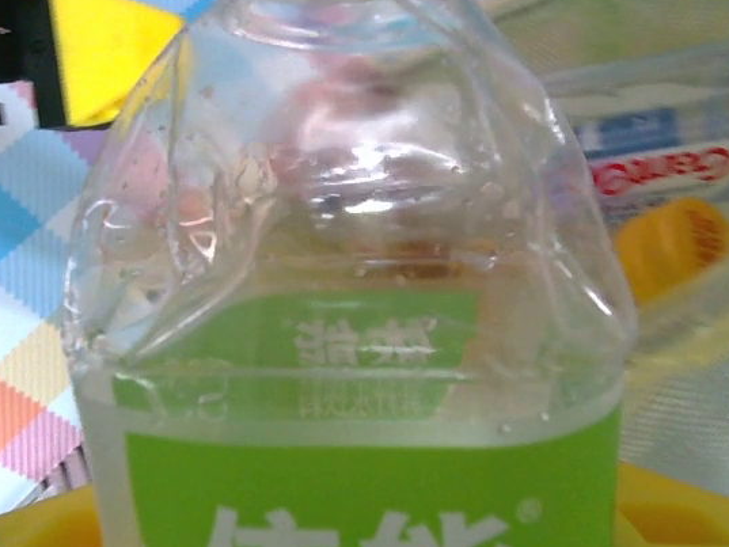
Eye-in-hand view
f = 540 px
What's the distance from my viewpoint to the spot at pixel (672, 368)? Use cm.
about 13 centimetres
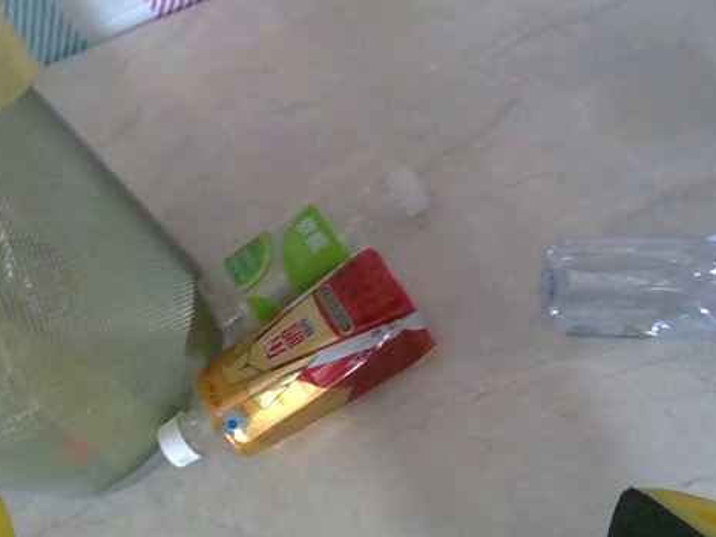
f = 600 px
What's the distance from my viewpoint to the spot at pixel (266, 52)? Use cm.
about 56 centimetres
